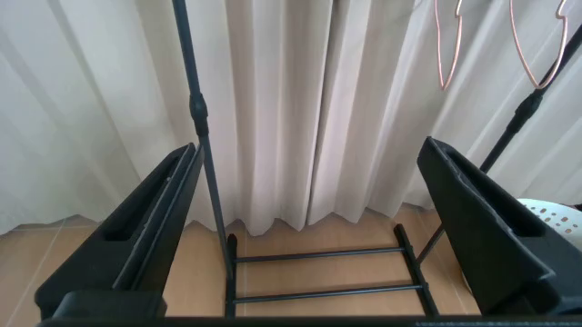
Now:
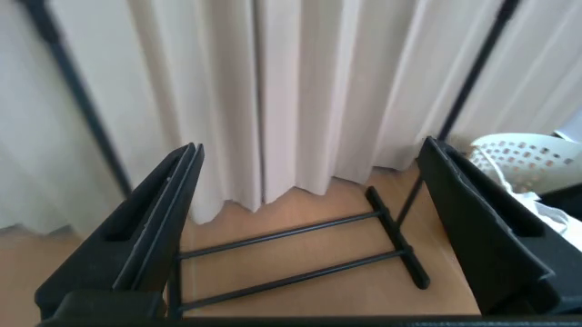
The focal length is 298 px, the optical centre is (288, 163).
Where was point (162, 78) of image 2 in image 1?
[249, 134]
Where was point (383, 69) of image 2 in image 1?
[421, 137]
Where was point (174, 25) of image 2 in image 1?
[265, 100]
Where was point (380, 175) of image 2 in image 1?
[409, 214]
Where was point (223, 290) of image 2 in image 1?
[267, 293]
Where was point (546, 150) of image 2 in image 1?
[566, 219]
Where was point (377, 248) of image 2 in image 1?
[398, 279]
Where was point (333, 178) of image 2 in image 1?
[367, 209]
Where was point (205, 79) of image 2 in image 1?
[278, 132]
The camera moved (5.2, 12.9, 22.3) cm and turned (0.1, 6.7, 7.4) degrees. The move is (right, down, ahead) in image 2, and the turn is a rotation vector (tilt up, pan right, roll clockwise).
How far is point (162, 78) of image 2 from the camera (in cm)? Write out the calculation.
Match in image 1: (249, 134)
Lens distortion: small
Corrected for the turn = (249, 134) rotated by (-0.1, -6.7, -7.4) degrees = (209, 142)
Disparity in y = 142 - 78 = 64 px
Pixels from centre = 142 - 163 = -21 px
Depth = (focal length * move down - pixels from centre * move ahead) / disparity = (298 * 12.9 - (-21) * 22.3) / 64 = (3844.2 - (-468.3)) / 64 = 4312.5 / 64 = 67.4 cm
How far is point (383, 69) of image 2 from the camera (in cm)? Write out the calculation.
Match in image 1: (421, 137)
Lens distortion: small
Corrected for the turn = (421, 137) rotated by (-0.1, -6.7, -7.4) degrees = (377, 125)
Disparity in y = 125 - 69 = 56 px
Pixels from centre = 125 - 163 = -38 px
Depth = (focal length * move down - pixels from centre * move ahead) / disparity = (298 * 12.9 - (-38) * 22.3) / 56 = (3844.2 - (-847.4)) / 56 = 4691.6 / 56 = 83.8 cm
